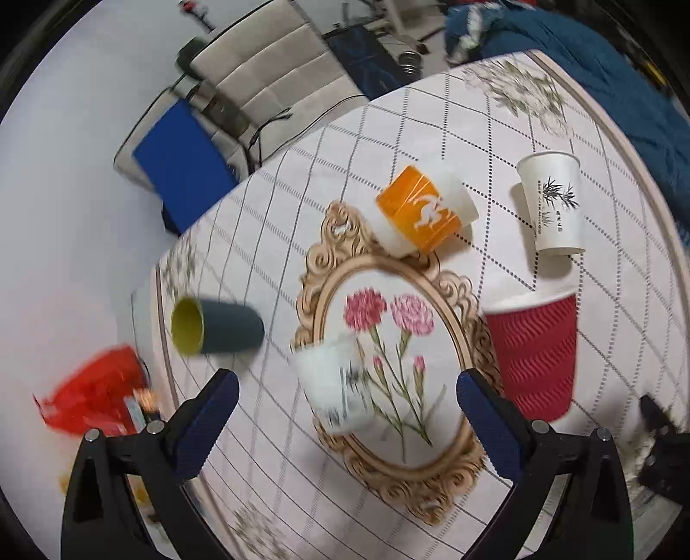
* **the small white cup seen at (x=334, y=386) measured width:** 0.058 meters.
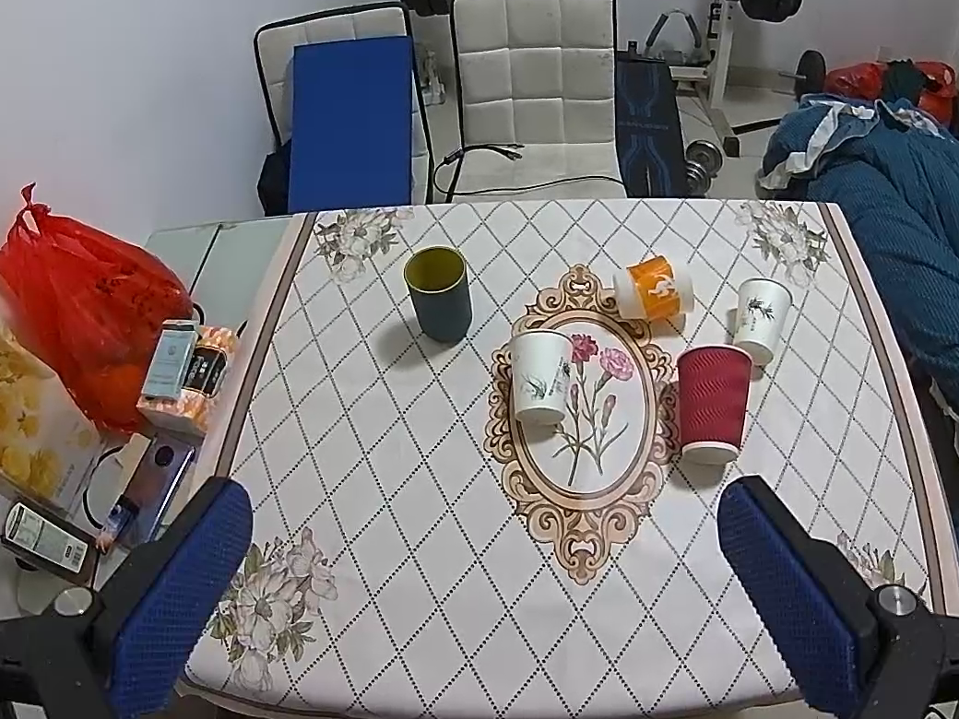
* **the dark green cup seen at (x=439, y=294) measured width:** 0.069 meters.
